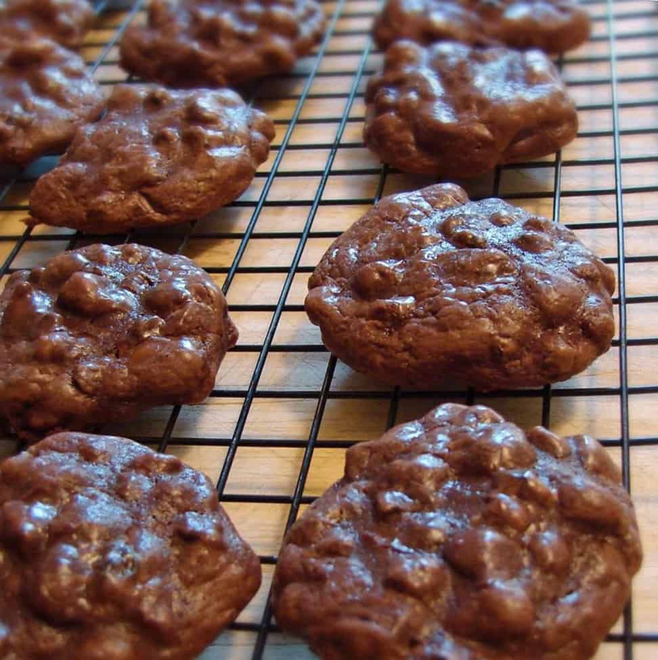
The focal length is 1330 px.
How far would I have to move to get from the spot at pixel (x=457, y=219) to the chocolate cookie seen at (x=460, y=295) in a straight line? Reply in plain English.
Between the spot at pixel (x=457, y=219) and the chocolate cookie seen at (x=460, y=295), the distance is 2.7 cm.
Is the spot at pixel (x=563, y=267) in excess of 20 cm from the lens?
Yes.
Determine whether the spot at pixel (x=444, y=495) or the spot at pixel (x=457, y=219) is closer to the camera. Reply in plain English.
Between the spot at pixel (x=444, y=495) and the spot at pixel (x=457, y=219), the one more in the foreground is the spot at pixel (x=444, y=495).
